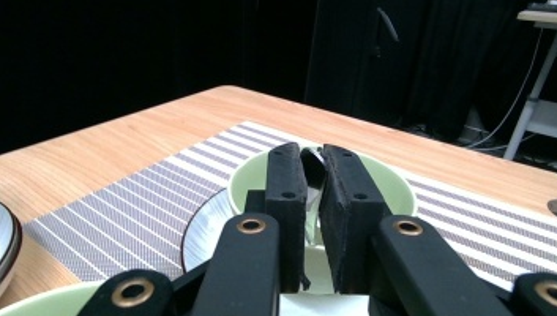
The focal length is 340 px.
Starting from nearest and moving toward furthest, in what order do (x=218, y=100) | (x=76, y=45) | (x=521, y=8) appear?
(x=218, y=100)
(x=76, y=45)
(x=521, y=8)

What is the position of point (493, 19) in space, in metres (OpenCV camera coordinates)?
(1.039, -0.669, 1.648)

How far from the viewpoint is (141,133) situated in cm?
46.2

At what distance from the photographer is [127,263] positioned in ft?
0.850

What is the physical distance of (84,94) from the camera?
104.8 cm

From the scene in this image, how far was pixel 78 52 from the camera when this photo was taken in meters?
0.995

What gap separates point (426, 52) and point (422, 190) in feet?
5.787

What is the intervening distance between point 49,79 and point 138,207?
0.862 meters

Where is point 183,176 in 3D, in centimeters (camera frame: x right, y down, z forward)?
(-10.1, 2.0, 36.9)

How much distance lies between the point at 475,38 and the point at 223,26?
4.109 ft

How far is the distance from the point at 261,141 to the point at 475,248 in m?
0.269

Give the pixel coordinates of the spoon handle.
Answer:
(311, 160)

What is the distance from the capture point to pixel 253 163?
254 mm

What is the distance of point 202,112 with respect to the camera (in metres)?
0.533

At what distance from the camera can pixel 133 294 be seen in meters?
0.057

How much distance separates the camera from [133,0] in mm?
1068

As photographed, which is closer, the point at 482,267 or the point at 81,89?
the point at 482,267

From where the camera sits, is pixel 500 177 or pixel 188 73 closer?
pixel 500 177
